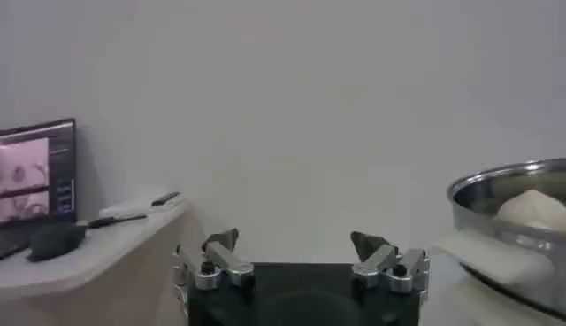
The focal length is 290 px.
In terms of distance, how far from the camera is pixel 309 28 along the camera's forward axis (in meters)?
0.605

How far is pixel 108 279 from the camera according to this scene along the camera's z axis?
73.4 cm

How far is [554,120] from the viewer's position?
57.9cm

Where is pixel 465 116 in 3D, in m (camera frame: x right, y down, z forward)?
(0.381, -0.097, 0.599)

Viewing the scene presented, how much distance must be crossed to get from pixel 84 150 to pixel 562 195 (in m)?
0.909

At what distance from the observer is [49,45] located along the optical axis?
66.5 cm

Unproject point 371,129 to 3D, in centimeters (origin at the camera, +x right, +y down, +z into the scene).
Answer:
(19.4, -7.2, 62.4)

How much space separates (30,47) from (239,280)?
84.3 centimetres

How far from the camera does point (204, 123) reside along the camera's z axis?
2.152 feet

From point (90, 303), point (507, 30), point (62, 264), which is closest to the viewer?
point (62, 264)

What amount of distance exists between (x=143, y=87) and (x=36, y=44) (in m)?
0.271

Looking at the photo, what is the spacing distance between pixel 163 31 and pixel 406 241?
71.1cm

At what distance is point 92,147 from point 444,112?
2.605ft

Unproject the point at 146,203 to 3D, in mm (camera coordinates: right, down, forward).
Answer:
(-298, 88, 644)

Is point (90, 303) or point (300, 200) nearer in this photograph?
point (300, 200)

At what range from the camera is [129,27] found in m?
0.641

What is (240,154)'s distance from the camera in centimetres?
65.9

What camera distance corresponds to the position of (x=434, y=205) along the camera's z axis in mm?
635

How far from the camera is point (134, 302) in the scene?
0.738m

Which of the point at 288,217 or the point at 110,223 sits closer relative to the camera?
the point at 110,223

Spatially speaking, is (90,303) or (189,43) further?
(90,303)

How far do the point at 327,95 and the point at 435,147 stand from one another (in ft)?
0.834

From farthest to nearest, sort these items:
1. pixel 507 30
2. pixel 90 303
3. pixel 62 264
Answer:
pixel 90 303
pixel 507 30
pixel 62 264
